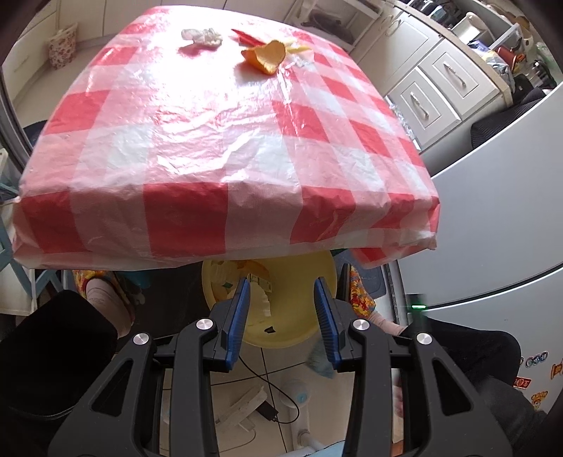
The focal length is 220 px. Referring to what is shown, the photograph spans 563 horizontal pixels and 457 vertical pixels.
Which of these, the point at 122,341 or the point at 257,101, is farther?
the point at 122,341

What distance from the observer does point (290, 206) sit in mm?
156

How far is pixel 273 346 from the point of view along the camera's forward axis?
276 millimetres

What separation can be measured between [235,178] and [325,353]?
0.60m

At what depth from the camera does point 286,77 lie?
0.23m

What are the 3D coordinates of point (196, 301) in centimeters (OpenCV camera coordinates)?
(-20.3, 17.5, 47.7)

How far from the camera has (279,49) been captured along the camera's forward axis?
221mm

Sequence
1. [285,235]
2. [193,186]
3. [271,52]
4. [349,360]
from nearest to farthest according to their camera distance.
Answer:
[349,360], [193,186], [285,235], [271,52]

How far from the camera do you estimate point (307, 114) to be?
0.685 feet

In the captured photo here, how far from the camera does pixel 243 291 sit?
0.11 meters

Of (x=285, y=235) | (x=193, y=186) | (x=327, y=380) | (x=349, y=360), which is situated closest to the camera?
(x=349, y=360)

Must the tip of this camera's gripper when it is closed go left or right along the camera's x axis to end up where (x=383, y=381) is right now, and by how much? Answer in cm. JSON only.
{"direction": "right", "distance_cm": 3.1}

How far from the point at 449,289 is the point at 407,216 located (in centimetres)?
45.9

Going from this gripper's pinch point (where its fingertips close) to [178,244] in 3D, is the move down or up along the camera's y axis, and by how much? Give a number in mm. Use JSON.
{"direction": "up", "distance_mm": 24}

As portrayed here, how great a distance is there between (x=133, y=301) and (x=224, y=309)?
46.3cm

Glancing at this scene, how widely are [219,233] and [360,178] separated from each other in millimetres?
141

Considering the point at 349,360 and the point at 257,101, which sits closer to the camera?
the point at 349,360

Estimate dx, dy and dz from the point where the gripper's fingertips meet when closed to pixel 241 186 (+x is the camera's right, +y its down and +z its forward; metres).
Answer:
(-0.026, -0.062, 0.009)

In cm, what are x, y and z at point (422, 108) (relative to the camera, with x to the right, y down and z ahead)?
(56.0, -47.3, 62.1)

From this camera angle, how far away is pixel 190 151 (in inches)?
5.26

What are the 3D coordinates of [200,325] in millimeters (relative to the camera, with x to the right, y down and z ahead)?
(-32, 38, 76)

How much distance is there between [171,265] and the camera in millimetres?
146

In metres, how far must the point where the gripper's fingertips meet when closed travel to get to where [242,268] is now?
0.39

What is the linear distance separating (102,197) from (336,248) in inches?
8.40

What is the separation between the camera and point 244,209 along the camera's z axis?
0.14m

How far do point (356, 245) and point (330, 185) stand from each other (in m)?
0.09

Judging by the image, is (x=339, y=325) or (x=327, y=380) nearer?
(x=339, y=325)
